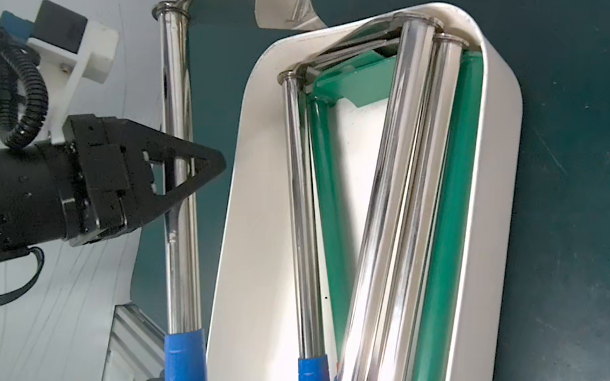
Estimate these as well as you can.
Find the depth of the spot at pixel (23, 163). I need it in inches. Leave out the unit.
10.8
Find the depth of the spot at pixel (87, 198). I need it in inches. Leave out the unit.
11.0
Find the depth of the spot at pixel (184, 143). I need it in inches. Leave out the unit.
12.7
